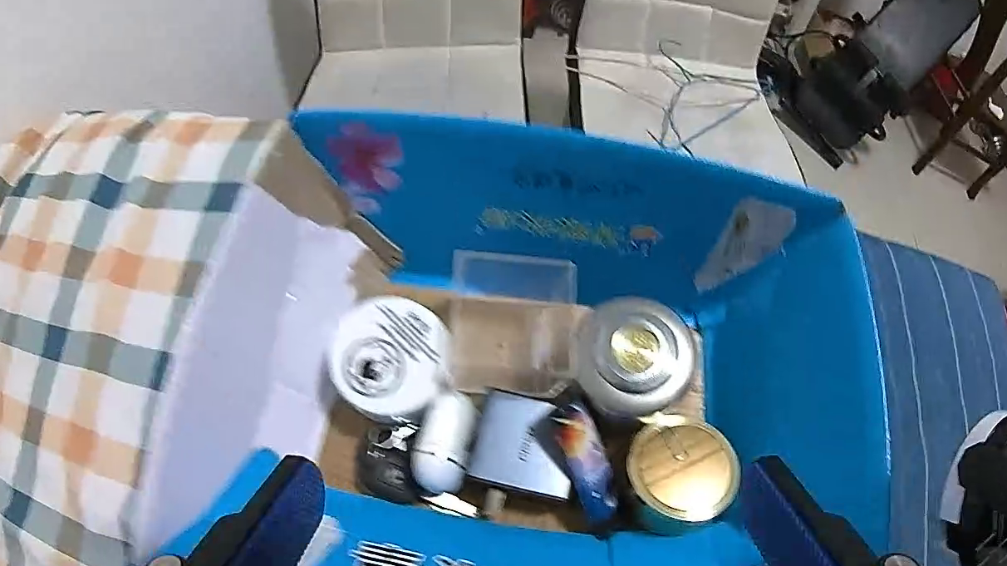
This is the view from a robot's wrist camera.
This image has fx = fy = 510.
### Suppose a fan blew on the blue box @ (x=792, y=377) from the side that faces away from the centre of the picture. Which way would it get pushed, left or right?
left

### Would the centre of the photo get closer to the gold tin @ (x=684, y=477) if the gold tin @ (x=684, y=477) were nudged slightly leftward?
yes

